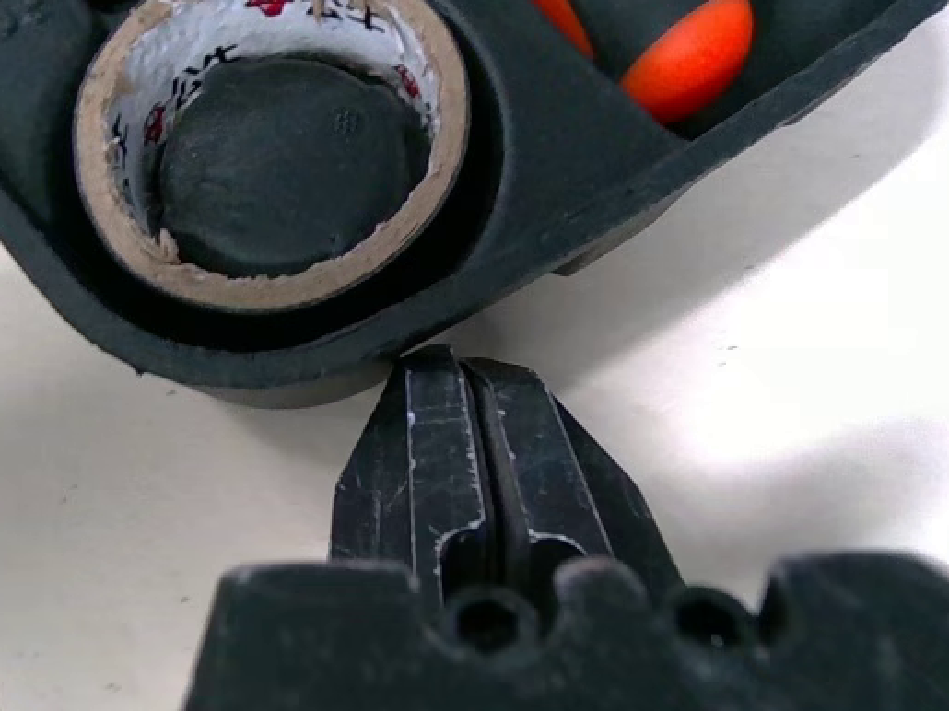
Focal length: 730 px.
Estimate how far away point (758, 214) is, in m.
0.122
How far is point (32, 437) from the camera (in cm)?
11.7
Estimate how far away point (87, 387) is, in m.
0.118
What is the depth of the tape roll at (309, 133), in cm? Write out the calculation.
True size ~ 5.5 cm
Opposite edges: (74, 133), (467, 133)
Apparent size = 467 - 74 = 393 px
Depth = focal length * true size / apparent size = 730 * 5.5 / 393 = 10.2 cm
